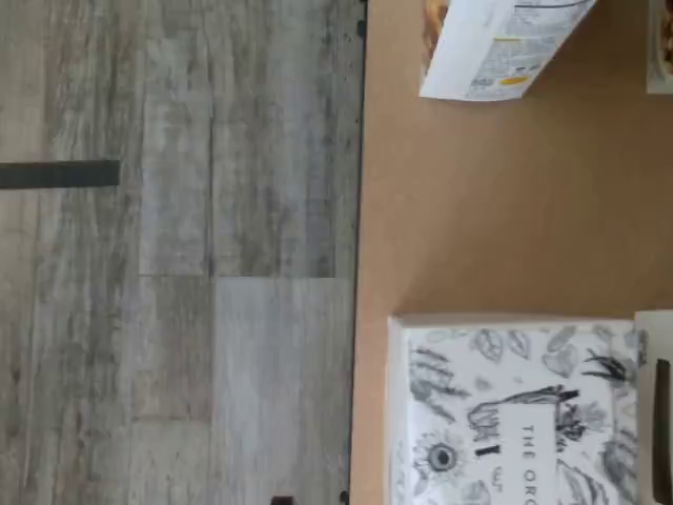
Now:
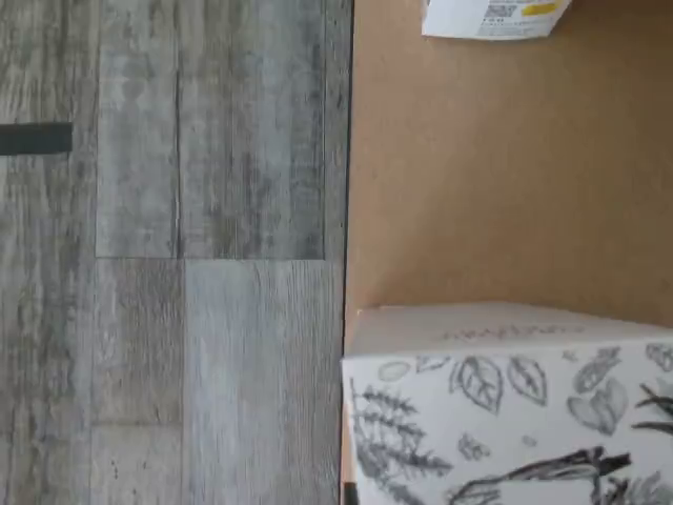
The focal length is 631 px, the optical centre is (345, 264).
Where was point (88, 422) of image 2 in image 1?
[129, 418]
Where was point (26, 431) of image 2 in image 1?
[74, 427]
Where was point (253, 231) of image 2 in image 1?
[274, 253]
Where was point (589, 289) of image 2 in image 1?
[554, 301]
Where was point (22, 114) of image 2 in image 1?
[76, 152]
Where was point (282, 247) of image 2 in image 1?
[298, 267]
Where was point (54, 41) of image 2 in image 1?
[104, 91]
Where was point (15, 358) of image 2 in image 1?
[65, 362]
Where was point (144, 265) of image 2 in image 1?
[180, 282]
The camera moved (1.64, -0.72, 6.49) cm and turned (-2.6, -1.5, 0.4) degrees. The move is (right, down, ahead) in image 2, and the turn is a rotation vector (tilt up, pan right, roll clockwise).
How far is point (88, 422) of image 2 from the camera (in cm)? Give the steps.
Match in image 1: (129, 418)
Lens distortion: small
Corrected for the turn = (129, 418) rotated by (2.6, 1.5, -0.4) degrees = (150, 388)
Shift in x = 150 - 88 = 62 px
Pixels from centre = 150 - 345 = -195 px
Depth = (focal length × move right - pixels from centre × move ahead) / shift = (631 × 1.64 - (-195) × 6.49) / 62 = (1034.84 - (-1265.55)) / 62 = 2300.39 / 62 = 37.1 cm
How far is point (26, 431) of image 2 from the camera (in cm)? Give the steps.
Match in image 1: (74, 427)
Lens distortion: small
Corrected for the turn = (74, 427) rotated by (2.6, 1.5, -0.4) degrees = (97, 397)
Shift in x = 97 - 26 = 71 px
Pixels from centre = 97 - 345 = -248 px
Depth = (focal length × move right - pixels from centre × move ahead) / shift = (631 × 1.64 - (-248) × 6.49) / 71 = (1034.84 - (-1609.52)) / 71 = 2644.36 / 71 = 37.2 cm
